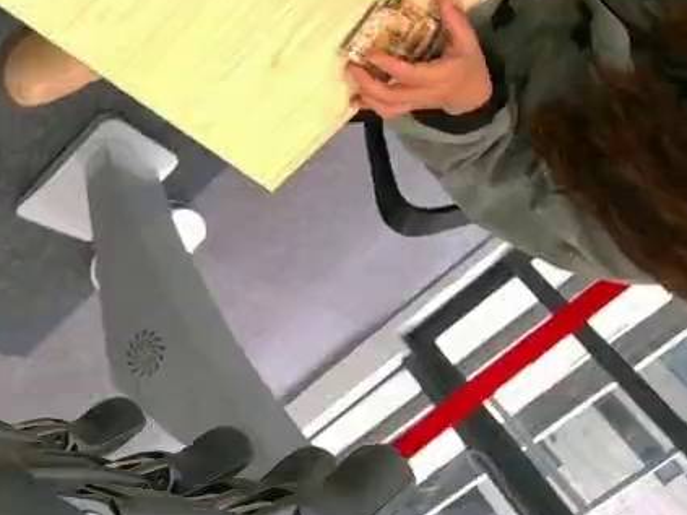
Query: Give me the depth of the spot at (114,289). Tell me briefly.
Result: 132 cm from the camera.
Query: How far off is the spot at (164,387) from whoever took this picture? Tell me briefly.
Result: Estimated at 123 cm.
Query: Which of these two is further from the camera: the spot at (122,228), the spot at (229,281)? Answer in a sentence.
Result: That's the spot at (229,281).
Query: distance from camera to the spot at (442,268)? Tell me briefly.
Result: Close to 283 cm.
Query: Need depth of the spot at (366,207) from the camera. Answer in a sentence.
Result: Its depth is about 223 cm.
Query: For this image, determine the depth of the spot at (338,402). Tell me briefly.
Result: Looks like 292 cm.
